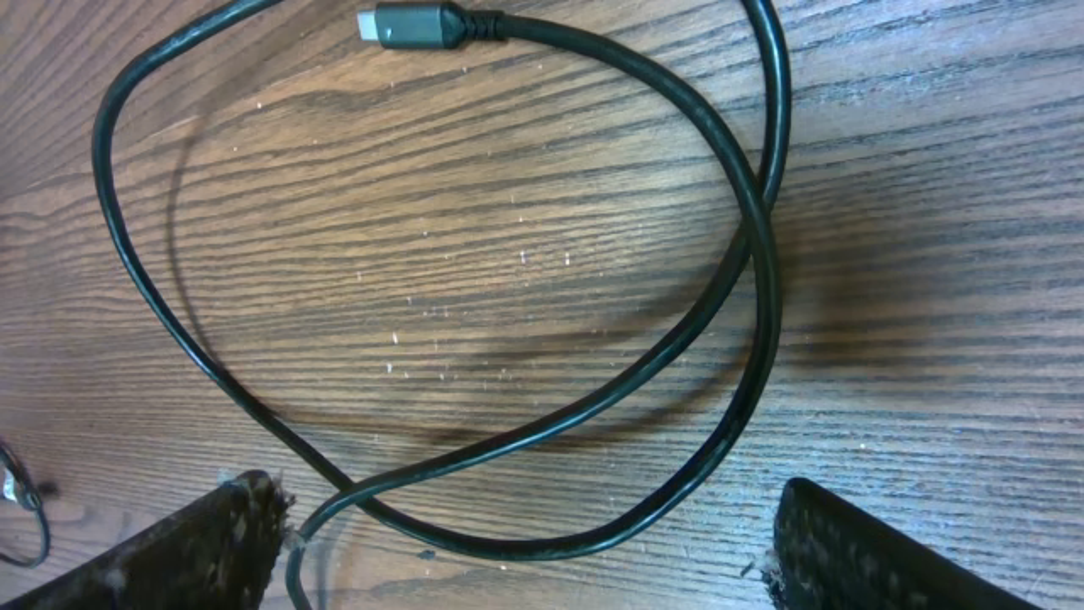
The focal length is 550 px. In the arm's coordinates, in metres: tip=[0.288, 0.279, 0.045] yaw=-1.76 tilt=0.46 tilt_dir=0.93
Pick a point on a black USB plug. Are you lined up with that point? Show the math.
Black USB plug: pixel (437, 27)
Going straight down, the gripper lands at: (605, 415)
Error right in the picture ≈ -0.050 m
Error up in the picture ≈ 0.090 m
Picture right, in the arm's axes = (cos(yaw), sin(yaw)) = (cos(-1.76), sin(-1.76)) = (-0.188, -0.982)
Picture up, in the arm's axes = (-sin(yaw), cos(yaw)) = (0.982, -0.188)
Move = error right × picture right + error up × picture up = -0.050 × (-0.188, -0.982) + 0.090 × (0.982, -0.188) = (0.098, 0.032) m
Target = tip + move = (0.288, 0.279) + (0.098, 0.032) = (0.386, 0.311) m
Distance to move = √(0.098² + 0.032²) = 0.103 m
Lined up (within 0.02 m)? 0.103 ≥ 0.02, so no
